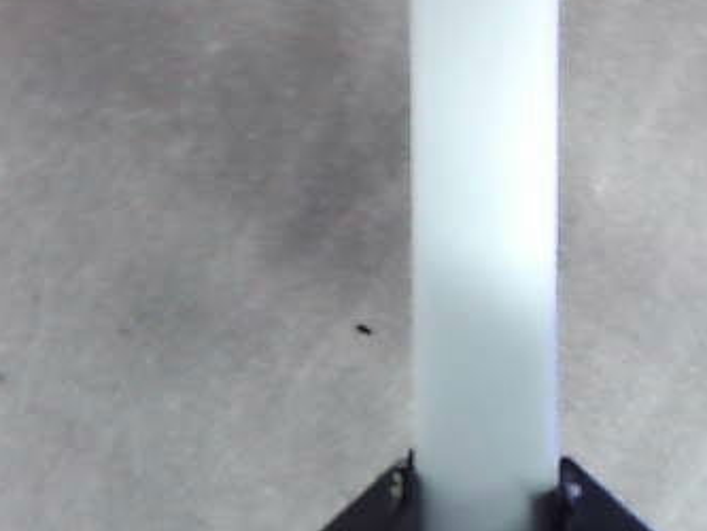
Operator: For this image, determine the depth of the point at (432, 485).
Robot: 113 mm
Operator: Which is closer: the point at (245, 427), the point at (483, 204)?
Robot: the point at (483, 204)
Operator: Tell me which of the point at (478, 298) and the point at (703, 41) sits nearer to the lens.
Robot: the point at (478, 298)
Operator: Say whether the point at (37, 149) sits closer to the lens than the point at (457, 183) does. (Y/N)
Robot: N
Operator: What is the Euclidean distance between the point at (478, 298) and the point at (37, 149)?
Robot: 257 mm
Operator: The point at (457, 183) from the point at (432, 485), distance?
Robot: 36 mm
